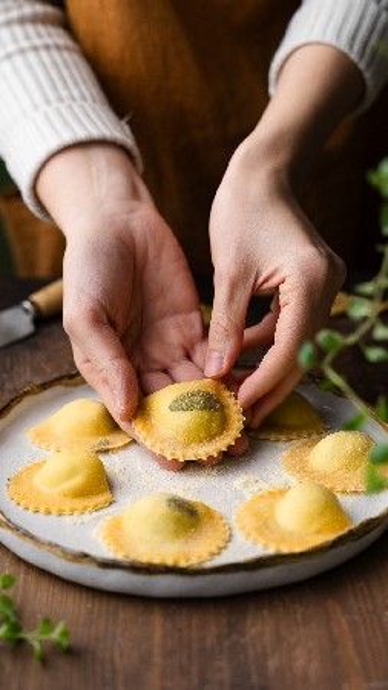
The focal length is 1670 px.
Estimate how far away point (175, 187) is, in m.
1.31
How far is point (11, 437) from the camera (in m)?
1.02
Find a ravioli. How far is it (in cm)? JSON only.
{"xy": [166, 531], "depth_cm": 90.0}
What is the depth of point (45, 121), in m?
1.17
